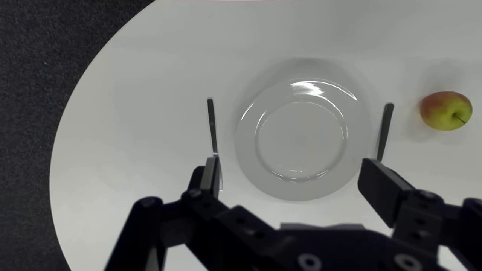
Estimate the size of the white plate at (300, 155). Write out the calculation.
True span ≈ 25.2 cm
Edge pixels: (235, 139), (369, 139)
Apparent span = 369 - 235 = 134 px
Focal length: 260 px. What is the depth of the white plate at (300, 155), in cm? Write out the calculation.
Depth = focal length · true span / apparent span = 260 · 25.2 / 134 = 48.9 cm
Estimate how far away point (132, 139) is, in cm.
52.9
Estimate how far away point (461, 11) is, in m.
0.420
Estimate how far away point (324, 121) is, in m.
0.486
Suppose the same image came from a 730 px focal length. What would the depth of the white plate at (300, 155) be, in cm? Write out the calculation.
Depth = focal length · true span / apparent span = 730 · 25.2 / 134 = 137.3 cm
